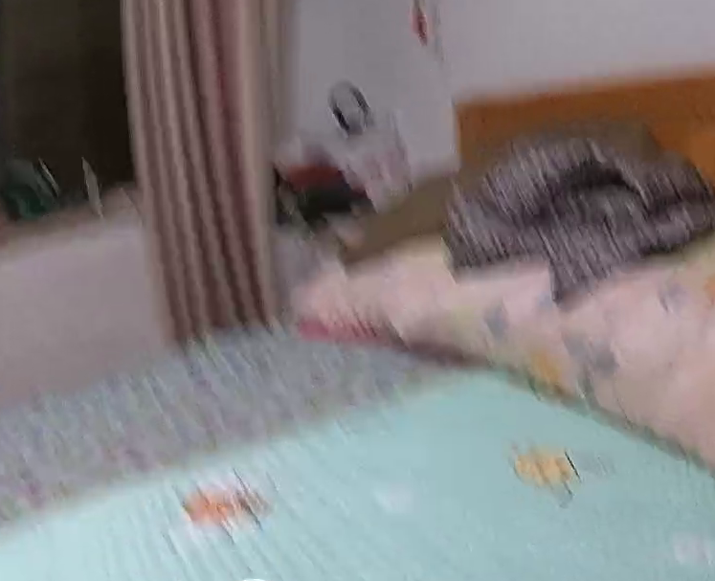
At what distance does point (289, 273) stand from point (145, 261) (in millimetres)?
559

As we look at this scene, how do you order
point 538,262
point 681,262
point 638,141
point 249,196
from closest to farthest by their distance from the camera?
point 681,262 < point 538,262 < point 638,141 < point 249,196

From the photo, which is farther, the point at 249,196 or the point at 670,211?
the point at 249,196

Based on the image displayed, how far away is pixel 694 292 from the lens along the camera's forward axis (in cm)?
84.4

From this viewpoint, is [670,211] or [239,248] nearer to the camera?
[670,211]

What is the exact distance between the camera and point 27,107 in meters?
2.931

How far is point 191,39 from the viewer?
2568 mm

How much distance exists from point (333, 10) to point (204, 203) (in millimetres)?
954

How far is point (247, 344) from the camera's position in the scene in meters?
1.807

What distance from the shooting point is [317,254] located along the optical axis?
2612 mm

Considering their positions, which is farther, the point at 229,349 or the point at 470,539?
the point at 229,349

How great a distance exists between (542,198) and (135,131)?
5.918 feet

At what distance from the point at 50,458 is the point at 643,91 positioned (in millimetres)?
1434

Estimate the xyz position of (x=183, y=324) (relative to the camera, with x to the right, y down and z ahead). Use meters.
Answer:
(-0.662, 0.113, 2.658)

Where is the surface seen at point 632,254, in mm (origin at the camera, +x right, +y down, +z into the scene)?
(388, -59, 970)

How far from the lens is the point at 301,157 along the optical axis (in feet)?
8.832

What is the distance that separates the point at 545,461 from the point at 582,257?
0.342 meters

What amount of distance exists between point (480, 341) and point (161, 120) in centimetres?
181.0

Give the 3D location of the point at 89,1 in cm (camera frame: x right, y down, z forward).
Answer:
(-129.4, -136.8, 299.4)

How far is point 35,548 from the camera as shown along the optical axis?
85.4 cm

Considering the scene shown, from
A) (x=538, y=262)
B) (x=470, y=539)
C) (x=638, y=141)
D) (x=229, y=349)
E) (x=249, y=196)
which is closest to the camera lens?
(x=470, y=539)

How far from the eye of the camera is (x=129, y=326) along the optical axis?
262.8 cm

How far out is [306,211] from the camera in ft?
8.497
